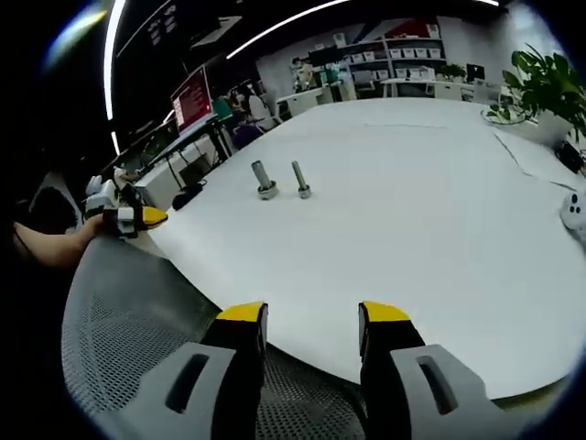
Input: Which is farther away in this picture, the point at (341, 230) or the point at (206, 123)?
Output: the point at (206, 123)
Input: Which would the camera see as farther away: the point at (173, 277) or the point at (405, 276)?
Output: the point at (173, 277)
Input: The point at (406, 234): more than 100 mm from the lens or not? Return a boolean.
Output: true
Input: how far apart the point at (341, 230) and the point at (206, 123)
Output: 659 mm
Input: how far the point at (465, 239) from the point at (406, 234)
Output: 73 mm
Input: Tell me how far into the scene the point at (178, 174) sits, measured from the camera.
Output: 1667 mm
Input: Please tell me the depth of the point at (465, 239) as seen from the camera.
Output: 155 mm
